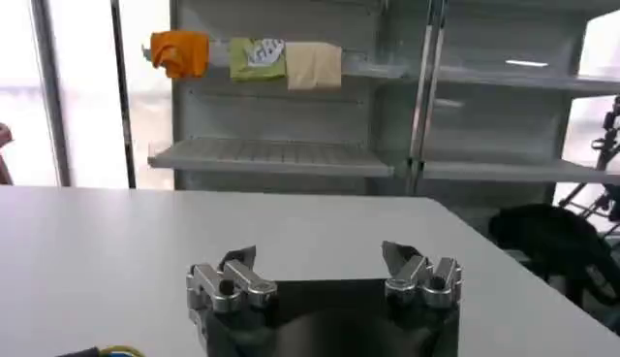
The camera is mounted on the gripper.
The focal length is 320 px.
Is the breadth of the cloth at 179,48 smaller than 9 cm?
no
